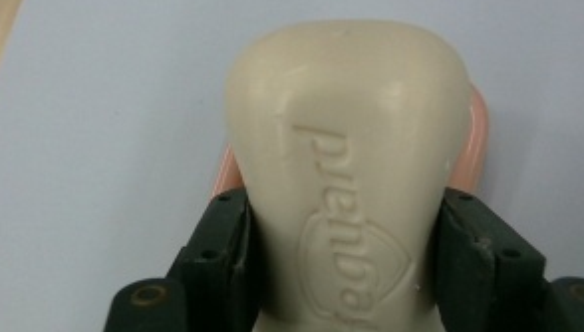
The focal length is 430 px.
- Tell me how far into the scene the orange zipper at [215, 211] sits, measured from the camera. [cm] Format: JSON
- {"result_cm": null}
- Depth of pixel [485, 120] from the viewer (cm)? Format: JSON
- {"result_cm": 12.8}
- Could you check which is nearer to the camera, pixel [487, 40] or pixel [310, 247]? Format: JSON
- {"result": "pixel [310, 247]"}
